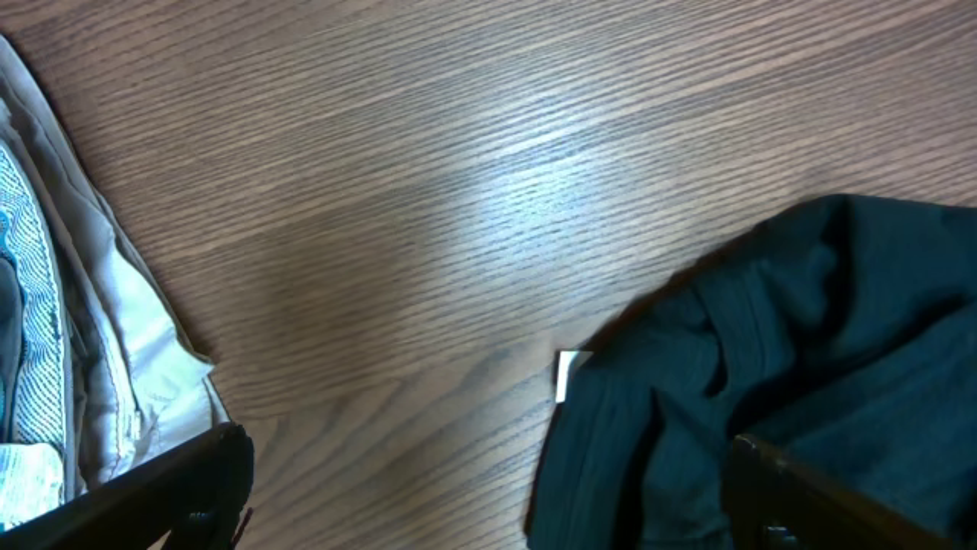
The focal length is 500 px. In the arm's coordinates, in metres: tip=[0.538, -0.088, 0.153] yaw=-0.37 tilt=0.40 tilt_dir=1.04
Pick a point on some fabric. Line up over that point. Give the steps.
Fabric: at (809, 350)
Spot straight below the gripper: (467, 322)
Error right in the picture ≈ 0.159 m
Error up in the picture ≈ -0.008 m
Picture right, in the arm's axes = (cos(yaw), sin(yaw)) = (cos(-0.37), sin(-0.37)) = (0.932, -0.362)
Picture up, in the arm's axes = (-sin(yaw), cos(yaw)) = (0.362, 0.932)
Move = error right * picture right + error up * picture up = 0.159 * (0.932, -0.362) + (-0.008) * (0.362, 0.932) = (0.145, -0.065) m
Goal = tip + move = (0.538, -0.088) + (0.145, -0.065) = (0.683, -0.153) m
Distance to move = sqrt(0.145^2 + (-0.065)^2) = 0.159 m
Lined up already (within 0.02 m)? 0.159 >= 0.02, so no
